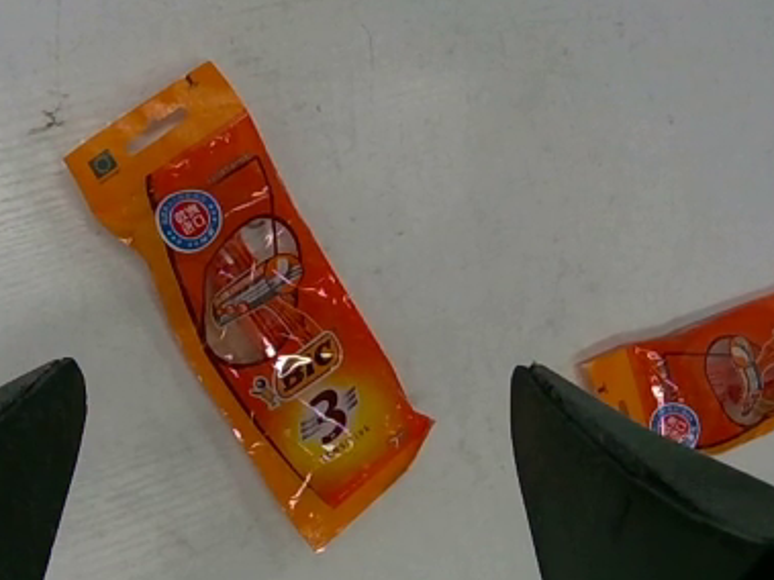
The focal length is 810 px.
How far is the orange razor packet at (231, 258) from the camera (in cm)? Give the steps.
Real span: about 17.8 cm
Edges: (137, 109), (380, 492)
Span in the image = sqrt((380 - 137)^2 + (492 - 109)^2) = 454 px
Distance = focal length * real span / span in the image = 810 * 17.8 / 454 = 31.8 cm
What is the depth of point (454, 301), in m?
0.364
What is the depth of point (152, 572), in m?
0.316
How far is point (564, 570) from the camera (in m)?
0.118
